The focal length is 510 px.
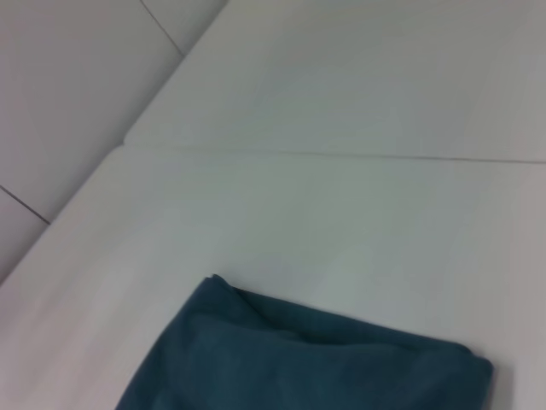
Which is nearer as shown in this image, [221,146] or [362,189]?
[362,189]

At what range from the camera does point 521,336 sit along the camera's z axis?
333mm

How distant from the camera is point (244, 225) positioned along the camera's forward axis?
55.1 centimetres

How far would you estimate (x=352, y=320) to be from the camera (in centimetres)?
40.4

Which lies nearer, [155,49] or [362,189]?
[362,189]

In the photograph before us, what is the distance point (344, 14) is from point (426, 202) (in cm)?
39.0

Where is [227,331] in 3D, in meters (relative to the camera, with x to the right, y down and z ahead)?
(-0.041, 0.103, 0.426)

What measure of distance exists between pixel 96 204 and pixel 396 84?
1.505 feet

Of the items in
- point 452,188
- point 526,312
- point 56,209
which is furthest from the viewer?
point 56,209

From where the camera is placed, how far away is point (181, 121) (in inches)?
30.94

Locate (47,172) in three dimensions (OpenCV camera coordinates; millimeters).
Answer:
(-357, -52, 808)

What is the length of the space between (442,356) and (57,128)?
2.256 ft

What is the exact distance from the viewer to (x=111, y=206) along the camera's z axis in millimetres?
736

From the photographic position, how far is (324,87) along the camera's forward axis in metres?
0.636

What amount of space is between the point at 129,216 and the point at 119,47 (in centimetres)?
33.2

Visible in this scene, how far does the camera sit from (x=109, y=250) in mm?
664

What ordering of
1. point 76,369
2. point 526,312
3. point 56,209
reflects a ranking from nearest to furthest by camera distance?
point 526,312
point 76,369
point 56,209

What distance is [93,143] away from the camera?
0.855m

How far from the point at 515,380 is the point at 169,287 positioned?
35.1 cm

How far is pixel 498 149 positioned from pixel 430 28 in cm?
22.3

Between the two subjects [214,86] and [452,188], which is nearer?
[452,188]

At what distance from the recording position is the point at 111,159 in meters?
0.834

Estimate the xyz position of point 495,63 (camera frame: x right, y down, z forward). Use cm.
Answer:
(21.0, -13.8, 50.4)
